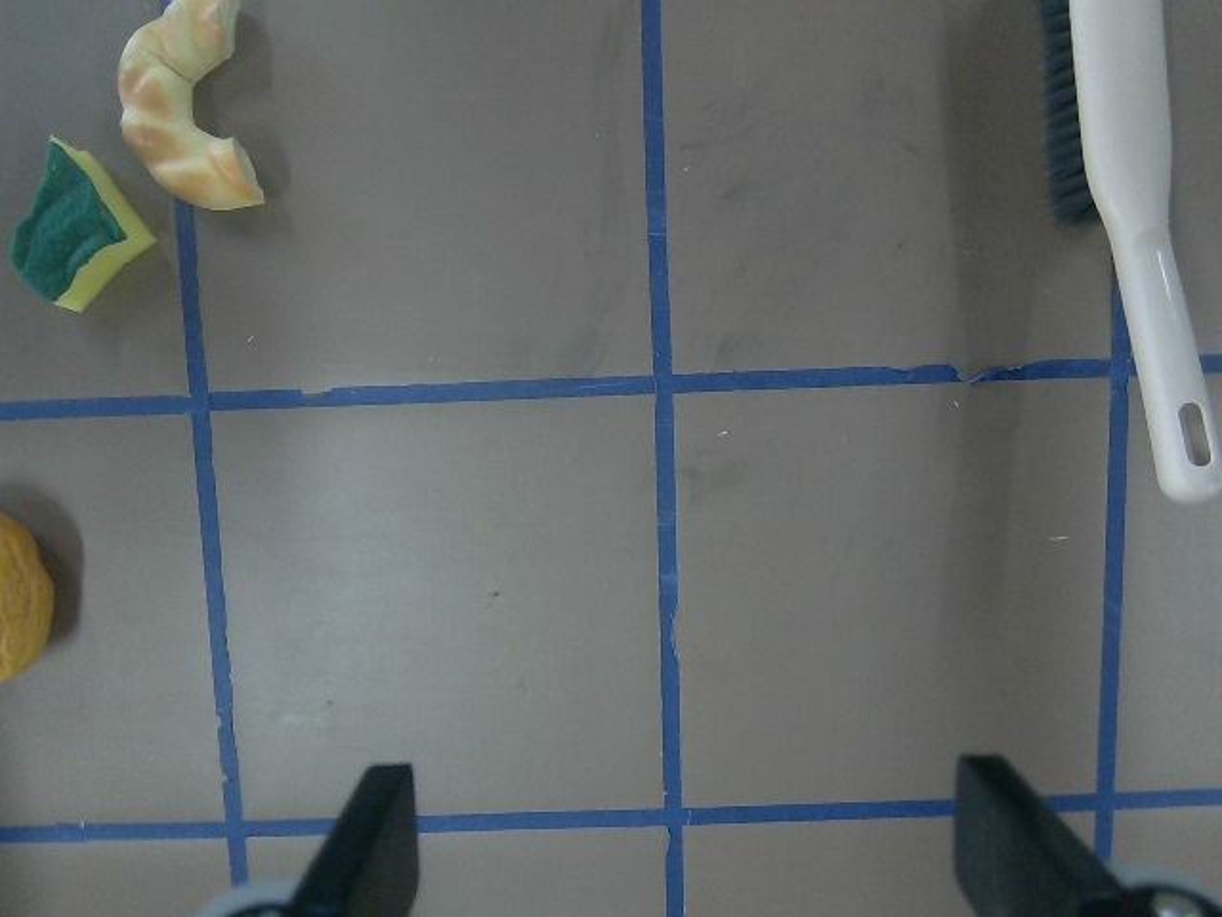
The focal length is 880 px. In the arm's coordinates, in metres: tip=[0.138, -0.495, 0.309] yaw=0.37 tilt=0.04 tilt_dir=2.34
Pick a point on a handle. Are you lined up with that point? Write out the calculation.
Handle: at (1177, 409)
Going straight down, the gripper lands at: (649, 535)
Error right in the picture: about 0.228 m
Error up in the picture: about 0.064 m
Picture right, in the arm's axes = (cos(yaw), sin(yaw)) = (cos(0.37), sin(0.37)) = (0.932, 0.362)
Picture up, in the arm's axes = (-sin(yaw), cos(yaw)) = (-0.362, 0.932)
Move = error right * picture right + error up * picture up = 0.228 * (0.932, 0.362) + 0.064 * (-0.362, 0.932) = (0.189, 0.142) m
Target = tip + move = (0.138, -0.495) + (0.189, 0.142) = (0.327, -0.353) m
Length of the move = sqrt(0.189^2 + 0.142^2) = 0.236 m
Lined up (within 0.02 m)? 0.236 >= 0.02, so no
